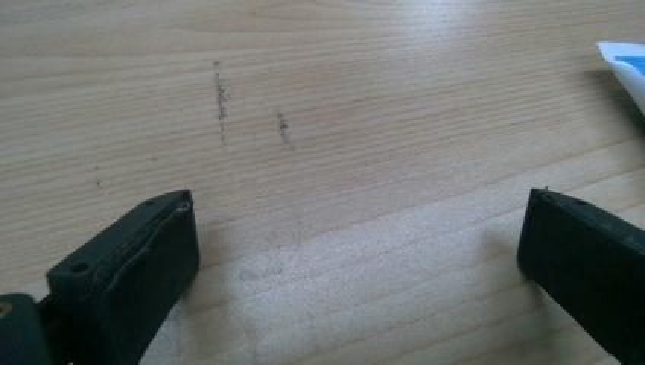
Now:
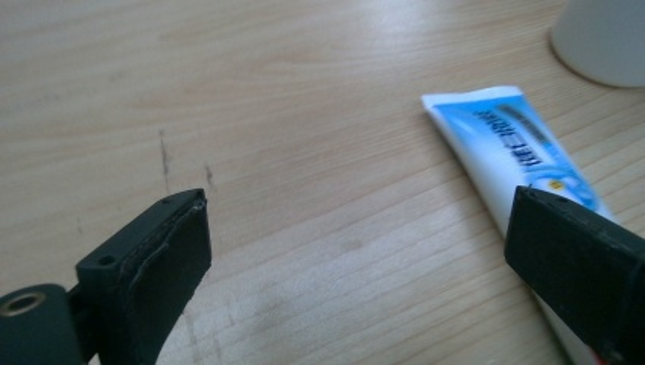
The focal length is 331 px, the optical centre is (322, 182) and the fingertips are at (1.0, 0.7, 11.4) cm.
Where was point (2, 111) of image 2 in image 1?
[8, 18]
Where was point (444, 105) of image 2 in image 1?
[630, 59]
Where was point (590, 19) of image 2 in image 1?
out of view
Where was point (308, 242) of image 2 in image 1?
[430, 235]
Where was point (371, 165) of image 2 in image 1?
[517, 134]
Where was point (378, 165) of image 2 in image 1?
[526, 135]
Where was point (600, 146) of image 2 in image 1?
out of view
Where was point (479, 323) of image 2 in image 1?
out of view
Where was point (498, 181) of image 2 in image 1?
out of view
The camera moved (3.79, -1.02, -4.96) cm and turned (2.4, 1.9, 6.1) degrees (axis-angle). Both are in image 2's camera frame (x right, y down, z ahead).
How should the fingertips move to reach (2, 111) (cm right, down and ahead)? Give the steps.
In image 1: (8, 18)
Lens distortion: small
Corrected for the turn = (8, 18) rotated by (-2.4, -1.9, -6.1) degrees = (-23, 65)
Shift in y = 65 - 111 = -46 px
Pixels from centre = 65 - 182 = -117 px
Depth = (focal length * move down - pixels from centre * move ahead) / shift = (331 * (-1.02) - (-117) * (-4.96)) / (-46) = (-337.62 - 580.32) / (-46) = -917.94 / (-46) = 20.0 cm
Right of the camera ≈ -19.5 cm
Down from the camera ≈ -4.3 cm
From the fingertips = (right, down, depth) - fingertips = (-19.5, -4.3, 20.0) - (1.0, 0.7, 11.4) = (-20.5, -5.0, 8.6) cm
If I closed now, would that point be between the fingertips? no
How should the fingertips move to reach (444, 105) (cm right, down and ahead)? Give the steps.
In image 1: (630, 59)
Lens distortion: small
Corrected for the turn = (630, 59) rotated by (-2.4, -1.9, -6.1) degrees = (592, 48)
Shift in x = 592 - 444 = 148 px
Pixels from centre = 592 - 322 = 270 px
Depth = (focal length * move right - pixels from centre * move ahead) / shift = (331 * 3.79 - 270 * (-4.96)) / 148 = (1254.49 - (-1339.2)) / 148 = 2593.69 / 148 = 17.5 cm
Right of the camera = (x - centre x) * depth / focal length = (444 - 322) * 17.5 / 331 = 6.5 cm
Down from the camera = (y - centre y) * depth / focal length = (105 - 182) * 17.5 / 331 = -4.1 cm
From the fingertips = (right, down, depth) - fingertips = (6.5, -4.1, 17.5) - (1.0, 0.7, 11.4) = (5.5, -4.8, 6.1) cm
If I closed now, would that point be between the fingertips? no
